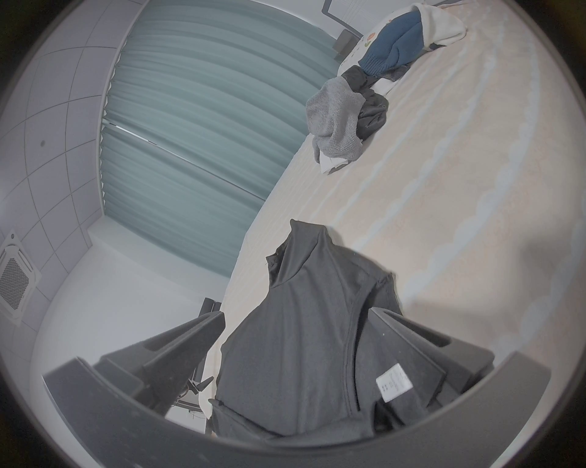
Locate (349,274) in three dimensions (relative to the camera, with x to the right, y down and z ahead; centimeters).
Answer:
(5.7, 4.0, 15.1)

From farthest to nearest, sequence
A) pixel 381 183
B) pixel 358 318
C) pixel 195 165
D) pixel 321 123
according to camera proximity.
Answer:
pixel 195 165
pixel 321 123
pixel 381 183
pixel 358 318

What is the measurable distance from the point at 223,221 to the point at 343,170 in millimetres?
1775

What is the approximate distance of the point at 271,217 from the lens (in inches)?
29.36

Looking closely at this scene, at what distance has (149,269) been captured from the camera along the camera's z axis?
1823mm

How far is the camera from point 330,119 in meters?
0.244

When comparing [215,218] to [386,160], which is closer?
[386,160]

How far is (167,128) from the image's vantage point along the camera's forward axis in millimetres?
1122

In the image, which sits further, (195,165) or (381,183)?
(195,165)

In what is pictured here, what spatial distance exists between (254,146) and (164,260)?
84.40 inches

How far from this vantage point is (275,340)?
0.750 feet

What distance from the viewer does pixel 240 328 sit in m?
0.398

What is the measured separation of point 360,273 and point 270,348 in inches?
8.12

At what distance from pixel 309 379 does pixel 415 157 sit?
0.908 feet

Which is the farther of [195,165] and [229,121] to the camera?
[195,165]

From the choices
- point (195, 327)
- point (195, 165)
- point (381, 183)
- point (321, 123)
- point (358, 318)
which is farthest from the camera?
point (195, 165)

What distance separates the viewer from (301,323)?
0.196 metres

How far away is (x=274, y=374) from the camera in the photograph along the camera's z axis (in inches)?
7.27

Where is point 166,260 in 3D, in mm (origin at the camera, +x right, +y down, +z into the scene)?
(-1959, 414, 2023)

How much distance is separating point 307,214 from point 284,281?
0.520ft

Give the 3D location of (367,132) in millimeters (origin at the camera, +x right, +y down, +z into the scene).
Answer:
(139, -190, 247)

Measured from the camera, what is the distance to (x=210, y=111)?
109.9 cm

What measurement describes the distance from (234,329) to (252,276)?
197 millimetres
